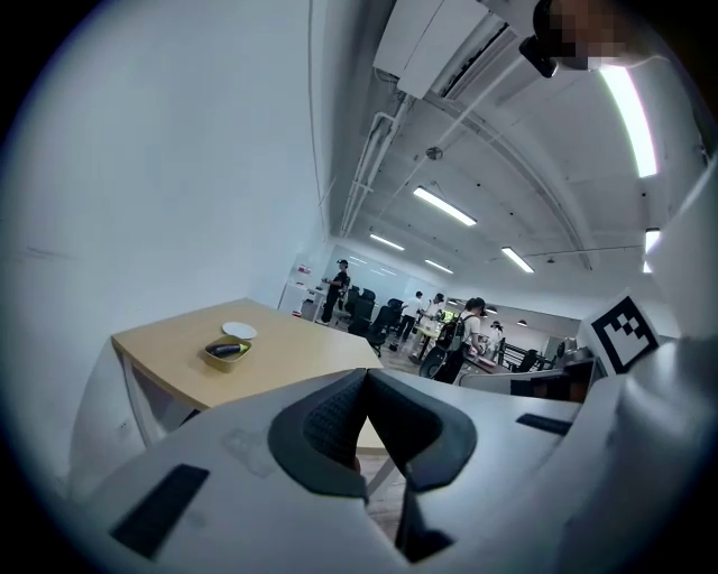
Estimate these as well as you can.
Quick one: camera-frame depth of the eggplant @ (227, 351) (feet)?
1.4 ft

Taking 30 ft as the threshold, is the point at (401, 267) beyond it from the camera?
Nope

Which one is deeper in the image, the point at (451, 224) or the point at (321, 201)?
The point at (451, 224)

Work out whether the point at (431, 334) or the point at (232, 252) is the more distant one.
The point at (431, 334)

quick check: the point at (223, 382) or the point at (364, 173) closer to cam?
The point at (223, 382)

